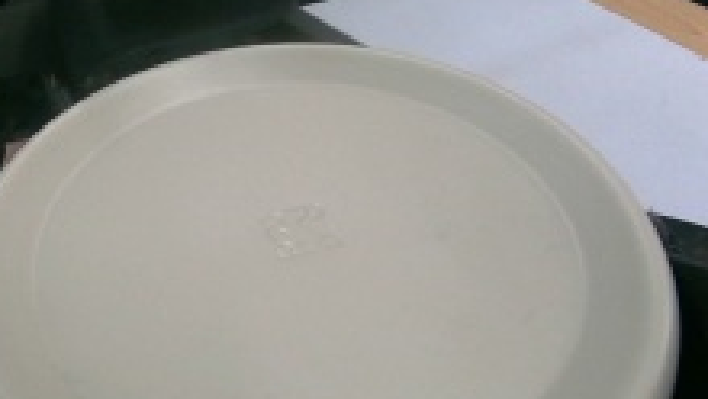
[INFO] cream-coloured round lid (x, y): (316, 300)
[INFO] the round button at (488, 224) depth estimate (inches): Not visible
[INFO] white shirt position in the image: White shirt not visible
